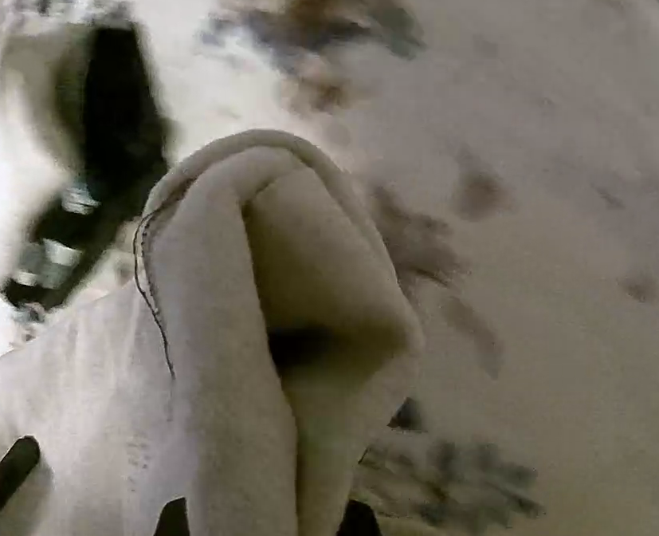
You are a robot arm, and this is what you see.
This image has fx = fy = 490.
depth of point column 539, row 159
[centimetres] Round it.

23 centimetres

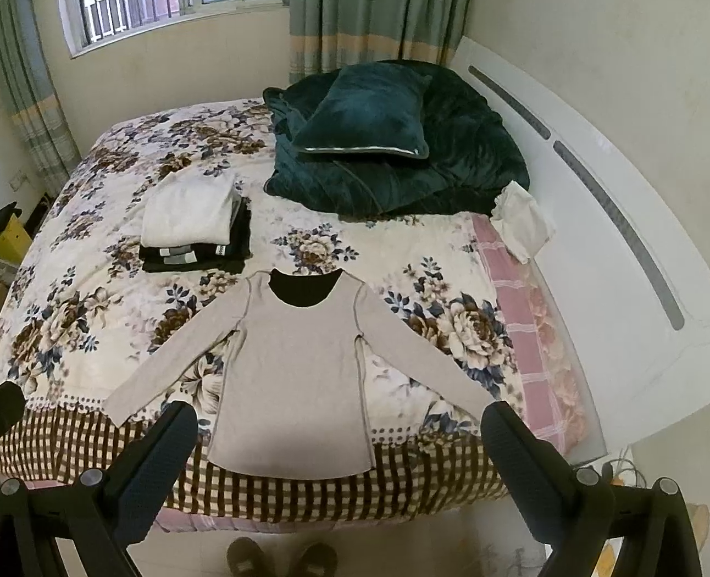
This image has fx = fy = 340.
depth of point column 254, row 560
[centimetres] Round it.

72 centimetres

